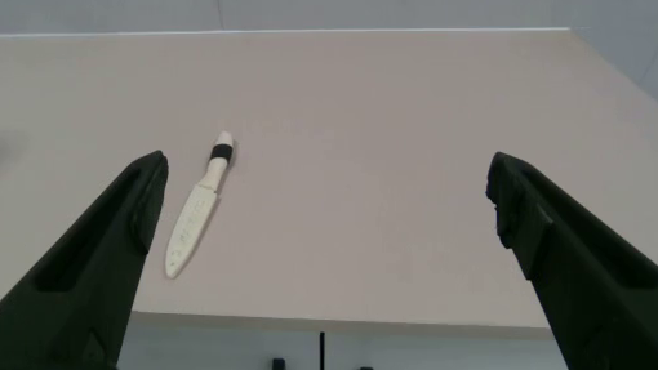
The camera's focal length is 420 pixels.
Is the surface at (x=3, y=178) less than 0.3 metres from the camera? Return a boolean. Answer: False
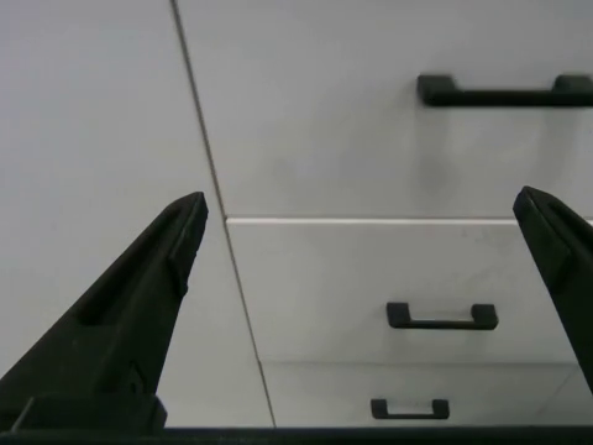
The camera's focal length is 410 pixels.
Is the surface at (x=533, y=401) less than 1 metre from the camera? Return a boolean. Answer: True
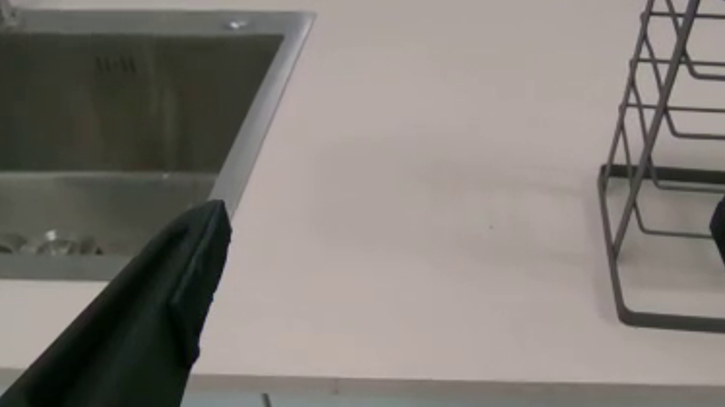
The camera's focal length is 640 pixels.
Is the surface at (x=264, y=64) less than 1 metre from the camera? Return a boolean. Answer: True
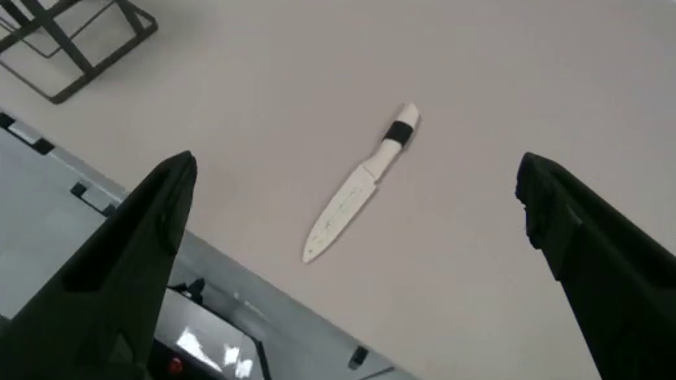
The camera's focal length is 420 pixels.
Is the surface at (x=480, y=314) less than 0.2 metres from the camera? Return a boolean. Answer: False
